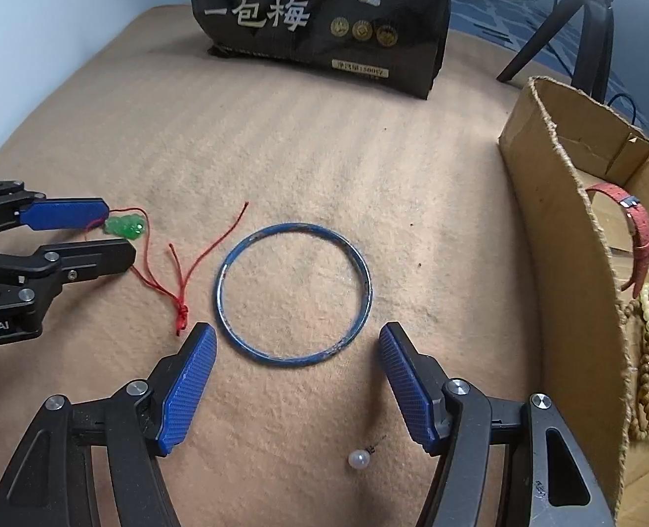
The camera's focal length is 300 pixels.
Q1. Out of the surface at x=323, y=224 and the surface at x=271, y=403, which one is the farther away?
A1. Checking the surface at x=323, y=224 against the surface at x=271, y=403, the farther from the camera turns out to be the surface at x=323, y=224.

Q2. Say the depth of the black snack bag at x=324, y=4. Give it in cm. If something is missing from the image, reply unknown.
A2. The black snack bag at x=324, y=4 lies at roughly 16.8 cm from the camera.

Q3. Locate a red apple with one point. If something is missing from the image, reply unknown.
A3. unknown

Q4. Give a pixel on a tan blanket, and its distance along the optical axis in cm. If something is missing from the image, reply unknown.
A4. x=304, y=128, 18.2 cm

Q5. Find a pearl earring. Give the pixel, then the depth in cm. If something is missing from the image, reply unknown.
A5. x=359, y=458, 9.8 cm

Q6. Tell me the distance from the camera to the surface at x=456, y=194. Give it in cm.
A6. From the lens, the surface at x=456, y=194 is about 15.9 cm away.

